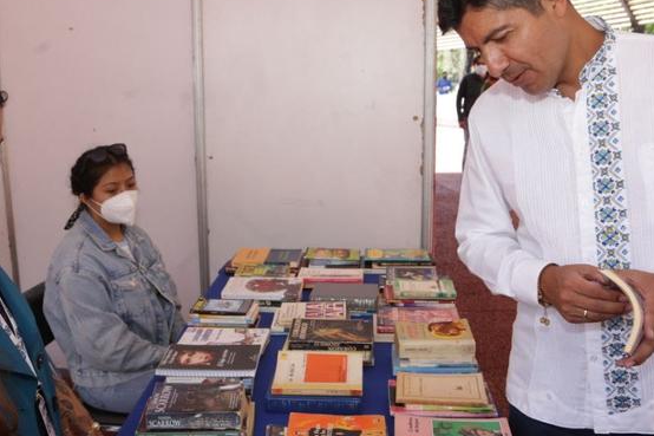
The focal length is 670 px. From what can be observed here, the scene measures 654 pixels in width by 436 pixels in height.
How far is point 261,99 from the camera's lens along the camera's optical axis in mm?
3292

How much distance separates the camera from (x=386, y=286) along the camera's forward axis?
232 cm

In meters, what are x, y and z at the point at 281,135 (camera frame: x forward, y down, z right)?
(3.32, -0.41, -0.23)

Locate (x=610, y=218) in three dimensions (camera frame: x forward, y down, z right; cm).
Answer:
(134, 0, 55)

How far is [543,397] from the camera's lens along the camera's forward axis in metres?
1.44

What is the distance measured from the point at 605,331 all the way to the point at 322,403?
2.02 feet

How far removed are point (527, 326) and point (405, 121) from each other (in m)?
1.93

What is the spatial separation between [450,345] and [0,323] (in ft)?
3.43

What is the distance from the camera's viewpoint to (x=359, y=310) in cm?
209

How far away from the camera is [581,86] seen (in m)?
1.36

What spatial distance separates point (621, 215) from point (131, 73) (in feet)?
8.47

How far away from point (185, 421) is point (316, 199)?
2065mm

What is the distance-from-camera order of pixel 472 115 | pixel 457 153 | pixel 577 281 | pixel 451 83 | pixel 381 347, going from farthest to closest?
pixel 451 83
pixel 457 153
pixel 381 347
pixel 472 115
pixel 577 281

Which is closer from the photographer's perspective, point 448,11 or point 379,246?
point 448,11

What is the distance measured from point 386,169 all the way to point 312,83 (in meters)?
0.56

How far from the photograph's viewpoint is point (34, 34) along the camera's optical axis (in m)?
3.24

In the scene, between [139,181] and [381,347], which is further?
[139,181]

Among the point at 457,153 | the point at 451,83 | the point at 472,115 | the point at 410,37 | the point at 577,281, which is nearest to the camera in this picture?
the point at 577,281

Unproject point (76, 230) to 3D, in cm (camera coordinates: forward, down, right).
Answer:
(227, 4, -86)

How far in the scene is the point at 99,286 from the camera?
7.29 feet

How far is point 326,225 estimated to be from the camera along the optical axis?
3.38m

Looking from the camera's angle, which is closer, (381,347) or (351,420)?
(351,420)

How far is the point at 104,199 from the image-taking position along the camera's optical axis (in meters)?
2.33
